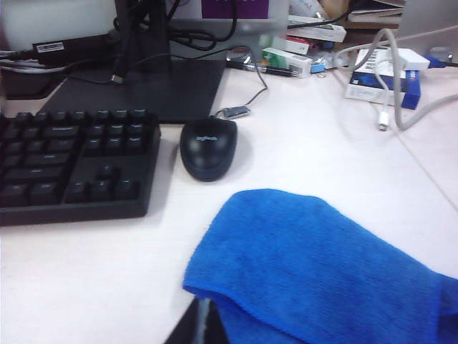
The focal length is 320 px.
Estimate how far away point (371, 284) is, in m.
0.21
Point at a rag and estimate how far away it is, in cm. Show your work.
Pixel: (322, 266)
Endpoints: (187, 266), (426, 266)
Size in pixels = 426 - 187 = 239 px
Real size: about 16.0 cm
Distance from the camera = focal length * real size / size in pixels = 320 * 16.0 / 239 = 21.4 cm
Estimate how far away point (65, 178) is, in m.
0.28
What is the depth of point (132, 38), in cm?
48.5
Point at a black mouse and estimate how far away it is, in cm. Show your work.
Pixel: (208, 147)
Endpoints: (179, 144), (235, 152)
Size in pixels = sqrt((235 - 179)^2 + (152 - 144)^2) = 57 px
Real size: about 5.7 cm
Distance from the camera = focal length * real size / size in pixels = 320 * 5.7 / 57 = 32.0 cm
